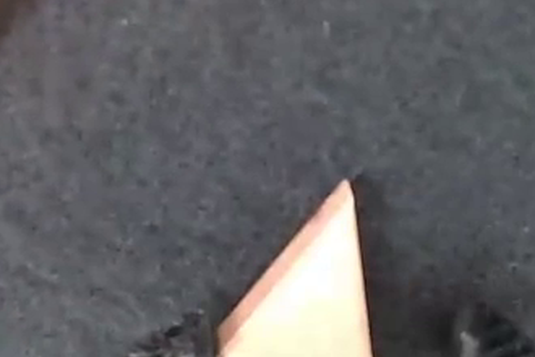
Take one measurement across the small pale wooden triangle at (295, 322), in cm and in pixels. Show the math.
True size: about 2.5 cm
Edge pixels: (217, 331), (367, 314)
Apparent size = sqrt((367 - 217)^2 + (331 - 314)^2) = 151 px
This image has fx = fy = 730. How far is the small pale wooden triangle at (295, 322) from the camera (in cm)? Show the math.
Depth = focal length * true size / apparent size = 730 * 2.5 / 151 = 12.1 cm
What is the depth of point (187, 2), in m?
0.098
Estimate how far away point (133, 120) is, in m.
0.107
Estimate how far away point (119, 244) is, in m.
0.116
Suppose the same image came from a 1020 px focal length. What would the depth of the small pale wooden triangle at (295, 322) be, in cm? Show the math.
Depth = focal length * true size / apparent size = 1020 * 2.5 / 151 = 16.9 cm
